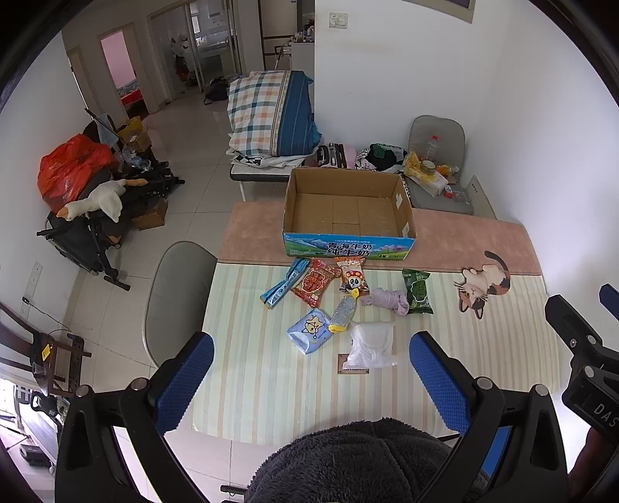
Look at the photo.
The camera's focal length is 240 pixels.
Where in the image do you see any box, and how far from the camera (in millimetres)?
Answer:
column 347, row 248, 588 millimetres
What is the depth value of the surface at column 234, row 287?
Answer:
Depth: 605 millimetres.
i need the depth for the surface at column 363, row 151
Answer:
Somewhere near 1296 millimetres.
